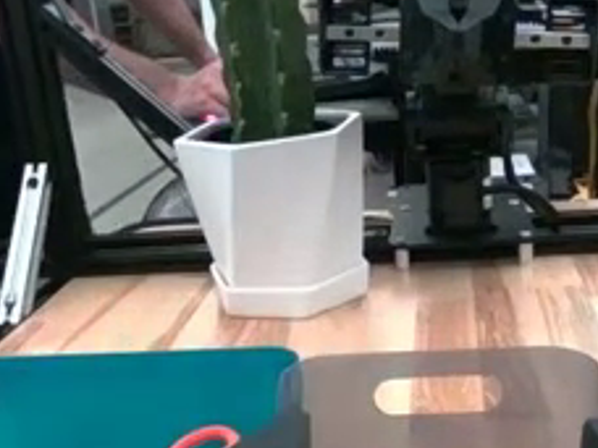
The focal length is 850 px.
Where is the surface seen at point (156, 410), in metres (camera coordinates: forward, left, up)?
(0.449, 0.074, -0.099)

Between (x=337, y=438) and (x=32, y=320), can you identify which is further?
(x=32, y=320)

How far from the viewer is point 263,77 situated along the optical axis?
25.04 inches

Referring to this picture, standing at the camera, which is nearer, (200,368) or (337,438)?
(337,438)

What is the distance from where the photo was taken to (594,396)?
1.145ft

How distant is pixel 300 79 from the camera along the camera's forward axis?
0.648m

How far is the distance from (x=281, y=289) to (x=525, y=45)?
0.248m

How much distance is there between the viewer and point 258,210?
24.73 inches

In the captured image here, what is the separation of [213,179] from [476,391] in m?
0.310

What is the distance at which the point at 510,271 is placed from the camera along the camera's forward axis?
70.8 cm

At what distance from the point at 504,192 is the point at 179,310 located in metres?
0.326

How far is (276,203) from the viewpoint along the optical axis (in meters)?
0.625

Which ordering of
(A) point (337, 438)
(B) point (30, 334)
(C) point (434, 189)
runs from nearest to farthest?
(A) point (337, 438)
(B) point (30, 334)
(C) point (434, 189)

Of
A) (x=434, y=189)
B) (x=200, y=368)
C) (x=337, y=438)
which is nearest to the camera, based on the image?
(x=337, y=438)

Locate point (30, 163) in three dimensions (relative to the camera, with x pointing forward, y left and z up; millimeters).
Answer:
(782, 235, 51)

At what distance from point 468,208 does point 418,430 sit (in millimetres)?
387

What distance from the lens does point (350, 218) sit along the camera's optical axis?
2.171 feet

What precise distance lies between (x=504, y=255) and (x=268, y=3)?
0.995 ft

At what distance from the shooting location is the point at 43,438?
0.464 meters

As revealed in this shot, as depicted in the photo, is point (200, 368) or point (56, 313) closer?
point (200, 368)

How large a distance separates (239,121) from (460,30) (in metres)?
0.202

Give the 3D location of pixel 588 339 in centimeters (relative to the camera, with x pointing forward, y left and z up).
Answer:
(56.3, -19.8, -7.8)

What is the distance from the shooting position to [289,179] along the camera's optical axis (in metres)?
0.620
